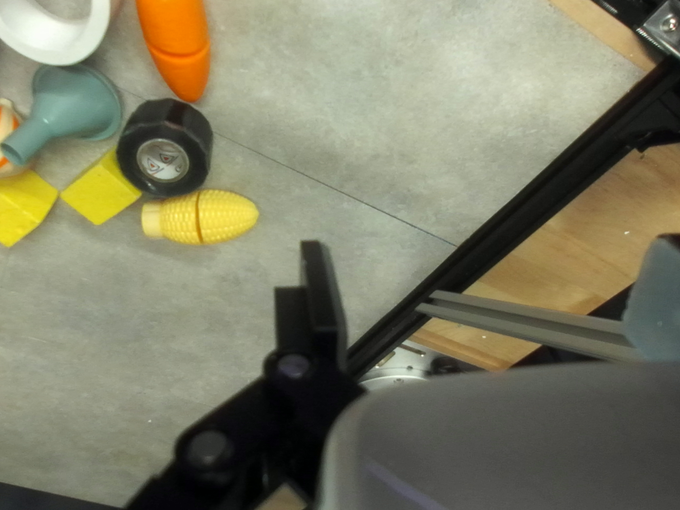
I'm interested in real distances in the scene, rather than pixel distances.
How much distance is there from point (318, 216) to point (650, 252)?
26.6cm

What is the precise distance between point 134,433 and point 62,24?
0.469m

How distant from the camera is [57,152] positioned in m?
0.346

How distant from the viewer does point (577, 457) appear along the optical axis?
2.86 inches

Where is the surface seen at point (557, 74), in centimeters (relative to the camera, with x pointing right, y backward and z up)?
(12.5, -33.6, 10.5)

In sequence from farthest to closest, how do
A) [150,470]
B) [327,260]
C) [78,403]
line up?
[150,470] → [78,403] → [327,260]

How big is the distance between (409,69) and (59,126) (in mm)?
206

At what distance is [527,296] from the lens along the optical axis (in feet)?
1.524

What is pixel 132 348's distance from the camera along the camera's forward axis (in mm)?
498

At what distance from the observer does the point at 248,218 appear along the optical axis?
1.203ft

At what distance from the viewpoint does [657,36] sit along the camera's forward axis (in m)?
0.316

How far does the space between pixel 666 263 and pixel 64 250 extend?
15.52 inches

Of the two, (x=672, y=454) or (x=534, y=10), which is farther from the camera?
(x=534, y=10)

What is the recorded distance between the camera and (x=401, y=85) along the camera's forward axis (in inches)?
13.15

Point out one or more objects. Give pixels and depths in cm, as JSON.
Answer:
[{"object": "toy corn", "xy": [201, 218], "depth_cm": 35.4}]

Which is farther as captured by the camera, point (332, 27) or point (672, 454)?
point (332, 27)

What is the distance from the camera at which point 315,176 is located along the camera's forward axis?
0.377m

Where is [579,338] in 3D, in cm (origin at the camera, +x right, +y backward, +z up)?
(12.9, -31.8, -4.5)
